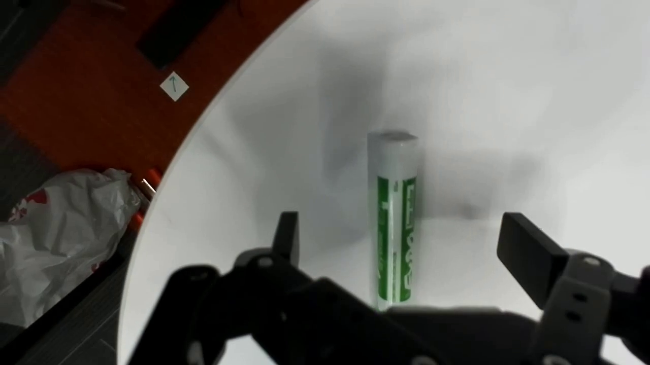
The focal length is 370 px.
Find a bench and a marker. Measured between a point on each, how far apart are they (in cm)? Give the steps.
Bench: pixel (203, 239), depth ≈ 19.2 cm
Marker: pixel (396, 217), depth ≈ 16.7 cm
Difference across the image ≈ 9.6 cm
Depth difference = 19.2 − 16.7 = 2.5 cm
Total distance = √(difference across the image² + depth difference²) = √(9.6² + 2.5²) = 9.9 cm
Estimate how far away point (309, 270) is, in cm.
19.8
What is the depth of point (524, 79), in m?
0.166
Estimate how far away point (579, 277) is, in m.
0.107
